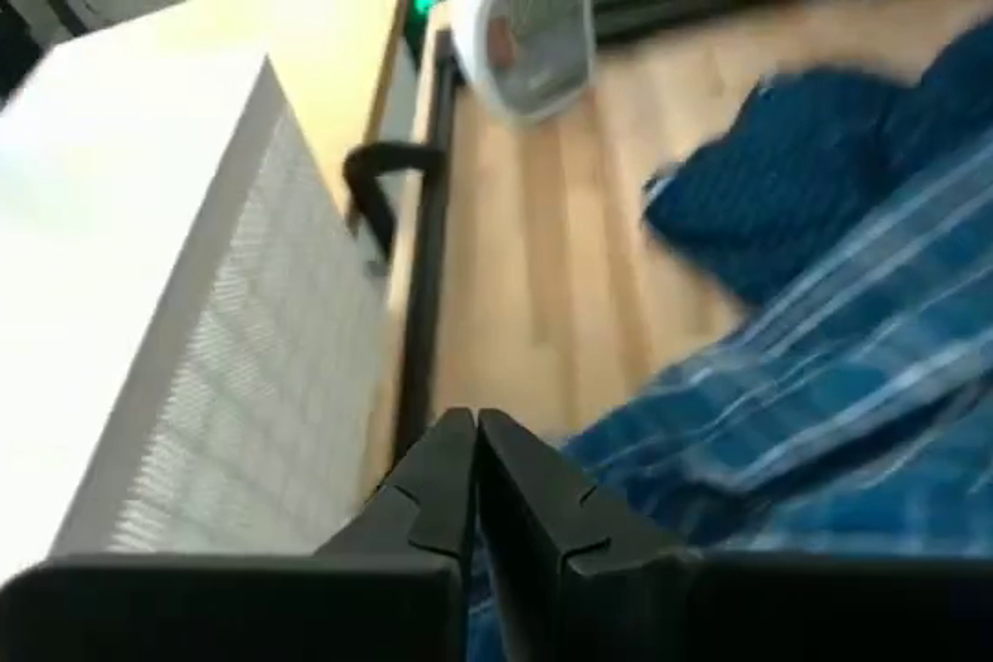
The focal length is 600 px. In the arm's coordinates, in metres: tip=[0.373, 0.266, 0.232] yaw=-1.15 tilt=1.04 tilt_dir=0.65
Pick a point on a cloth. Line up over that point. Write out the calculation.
Cloth: pixel (697, 467)
Going straight down, the gripper lands at: (622, 653)
Gap right in the picture ≈ 0.052 m
Gap up in the picture ≈ 0.064 m
Picture right, in the arm's axes = (cos(yaw), sin(yaw)) = (cos(-1.15), sin(-1.15)) = (0.408, -0.913)
Picture up, in the arm's axes = (-sin(yaw), cos(yaw)) = (0.913, 0.408)
Move = gap right × picture right + gap up × picture up = 0.052 × (0.408, -0.913) + 0.064 × (0.913, 0.408) = (0.080, -0.021) m
Target = tip + move = (0.373, 0.266) + (0.080, -0.021) = (0.453, 0.245) m
Length of the move = √(0.080² + (-0.021)²) = 0.083 m
Already lined up (within 0.02 m)? 0.083 ≥ 0.02, so no
